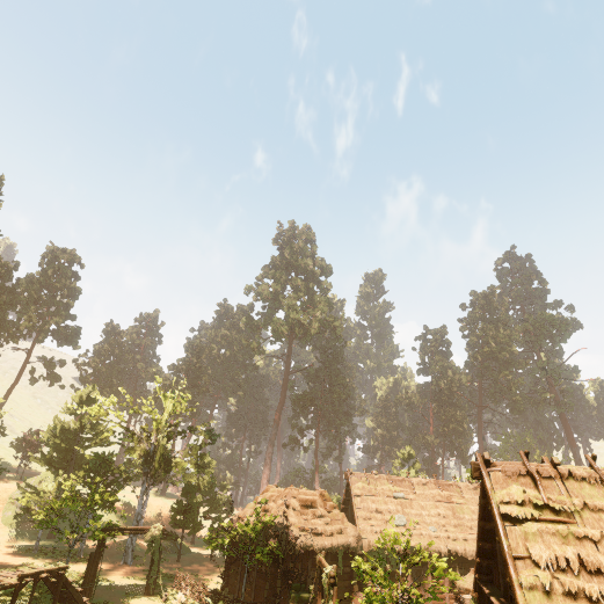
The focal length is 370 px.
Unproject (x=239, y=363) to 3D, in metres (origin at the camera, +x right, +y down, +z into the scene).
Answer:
(-11.85, 12.14, 70.18)

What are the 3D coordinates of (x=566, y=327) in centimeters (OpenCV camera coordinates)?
(4635, 485, 6419)

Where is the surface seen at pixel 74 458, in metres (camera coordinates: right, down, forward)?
(-22.22, 15.53, 35.53)

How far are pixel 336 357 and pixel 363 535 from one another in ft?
137

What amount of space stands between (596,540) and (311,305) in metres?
59.2

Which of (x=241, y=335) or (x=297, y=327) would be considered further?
(x=241, y=335)

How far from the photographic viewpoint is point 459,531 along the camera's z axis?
25397mm

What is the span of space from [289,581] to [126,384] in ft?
199

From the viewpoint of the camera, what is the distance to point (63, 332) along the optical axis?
5043 centimetres

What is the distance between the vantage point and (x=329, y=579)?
45.4 ft

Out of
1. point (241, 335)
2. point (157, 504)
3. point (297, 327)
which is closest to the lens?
point (157, 504)

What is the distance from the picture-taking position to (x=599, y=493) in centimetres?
1058

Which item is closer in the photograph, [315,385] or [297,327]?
[297,327]

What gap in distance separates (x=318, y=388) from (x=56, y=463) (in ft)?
139

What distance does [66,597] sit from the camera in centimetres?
1706

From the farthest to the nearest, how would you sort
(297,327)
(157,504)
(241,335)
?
(241,335)
(297,327)
(157,504)

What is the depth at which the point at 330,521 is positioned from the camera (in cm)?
2327

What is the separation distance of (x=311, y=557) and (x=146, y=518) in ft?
105

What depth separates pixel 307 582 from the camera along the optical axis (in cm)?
2056

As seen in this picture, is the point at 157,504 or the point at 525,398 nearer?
the point at 157,504

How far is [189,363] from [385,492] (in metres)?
41.7

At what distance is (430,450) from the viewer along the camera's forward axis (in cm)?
6417

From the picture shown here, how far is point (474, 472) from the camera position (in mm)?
12141
